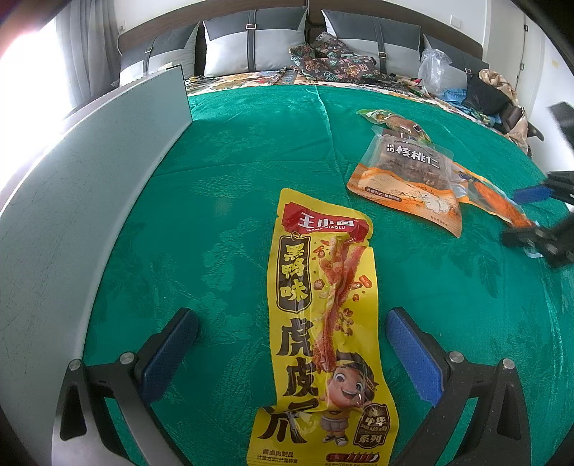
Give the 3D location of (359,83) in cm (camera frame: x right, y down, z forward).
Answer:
(29.2, -67.7, 70.6)

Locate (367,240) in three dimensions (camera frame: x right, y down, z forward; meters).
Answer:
(0.050, -0.004, 0.137)

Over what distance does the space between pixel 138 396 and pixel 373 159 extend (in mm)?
240

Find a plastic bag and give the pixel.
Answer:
(434, 72)

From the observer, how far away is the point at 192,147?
0.756 ft

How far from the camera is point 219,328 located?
0.113 m

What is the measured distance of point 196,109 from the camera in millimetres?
327

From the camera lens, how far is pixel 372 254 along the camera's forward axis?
0.413 feet

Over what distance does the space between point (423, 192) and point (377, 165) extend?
0.165 feet

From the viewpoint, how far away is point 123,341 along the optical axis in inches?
4.02

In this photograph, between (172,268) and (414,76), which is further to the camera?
(414,76)

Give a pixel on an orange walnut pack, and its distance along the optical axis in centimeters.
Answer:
(409, 179), 17.3 centimeters

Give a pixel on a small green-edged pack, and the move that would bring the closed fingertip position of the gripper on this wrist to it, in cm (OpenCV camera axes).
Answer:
[391, 120], offset (13.8, -20.4, 11.0)

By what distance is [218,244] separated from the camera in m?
0.146

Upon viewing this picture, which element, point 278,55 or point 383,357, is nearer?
point 383,357

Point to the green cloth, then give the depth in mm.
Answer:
(233, 151), 218 mm

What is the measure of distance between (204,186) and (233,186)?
0.091 feet

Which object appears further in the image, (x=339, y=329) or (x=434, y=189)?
(x=434, y=189)

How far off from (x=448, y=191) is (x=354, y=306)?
0.152m

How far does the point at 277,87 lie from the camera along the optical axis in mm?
386

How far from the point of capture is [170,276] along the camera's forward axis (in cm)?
13.1

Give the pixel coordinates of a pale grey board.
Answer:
(83, 186)

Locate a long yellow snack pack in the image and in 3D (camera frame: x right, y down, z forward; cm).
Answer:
(323,323), at (1.7, 3.8, 10.5)
